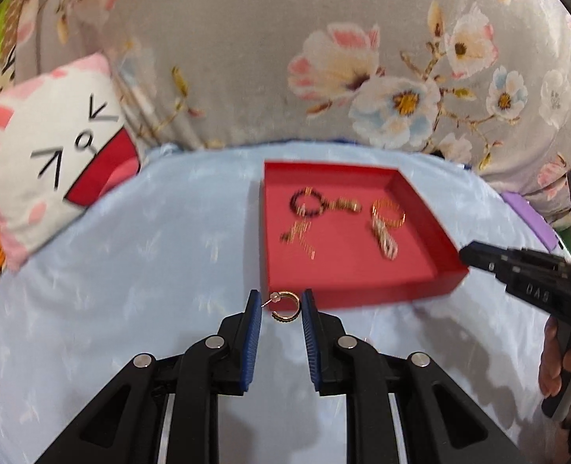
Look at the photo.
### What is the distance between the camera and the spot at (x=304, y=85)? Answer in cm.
41.8 centimeters

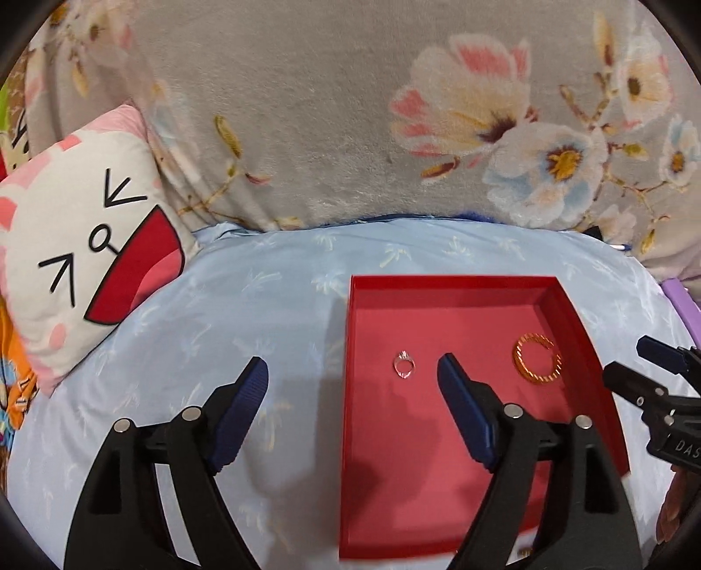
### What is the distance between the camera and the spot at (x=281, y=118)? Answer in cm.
28.3 centimeters

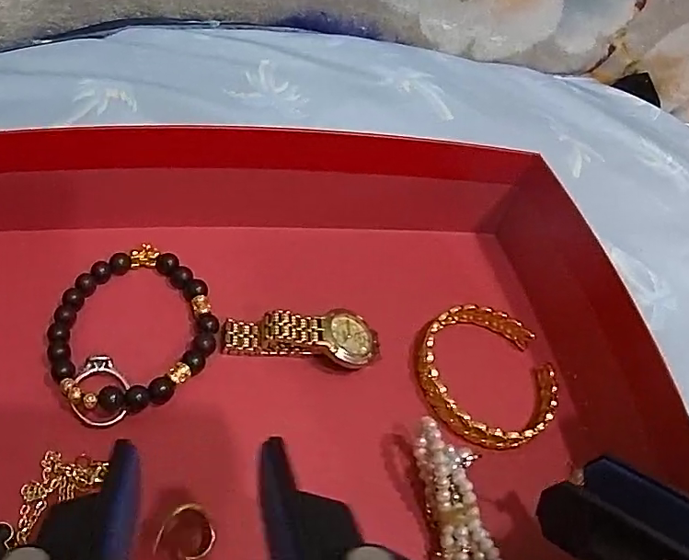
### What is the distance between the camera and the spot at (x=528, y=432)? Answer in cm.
19.3 centimeters

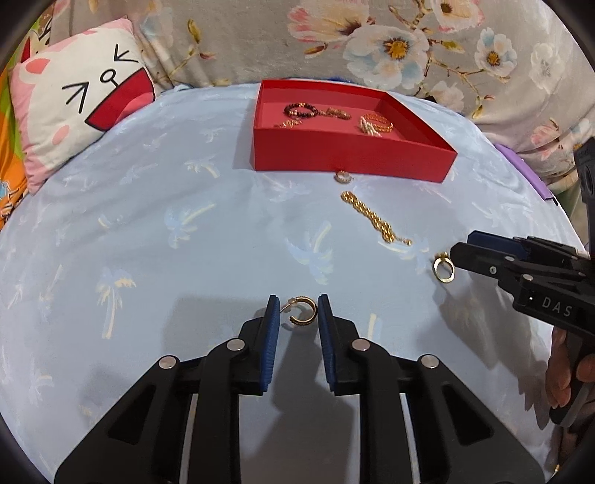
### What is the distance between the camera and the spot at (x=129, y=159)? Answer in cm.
23.6 centimeters

